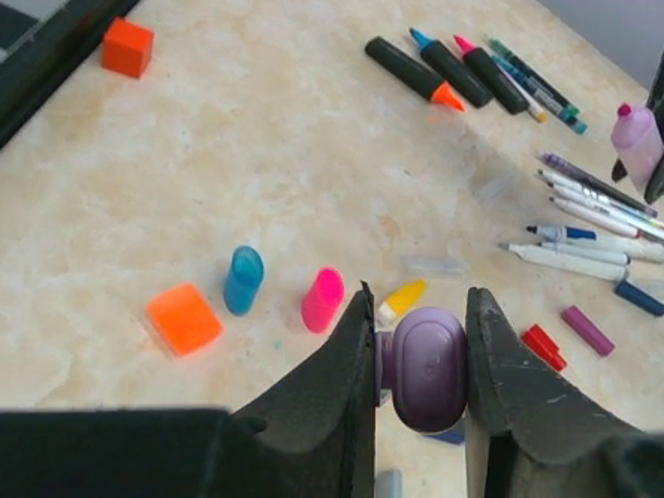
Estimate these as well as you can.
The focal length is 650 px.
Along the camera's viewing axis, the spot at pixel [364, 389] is 107 mm out.
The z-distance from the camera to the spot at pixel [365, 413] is 113 mm.
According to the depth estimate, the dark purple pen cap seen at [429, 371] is 118 mm from the camera.
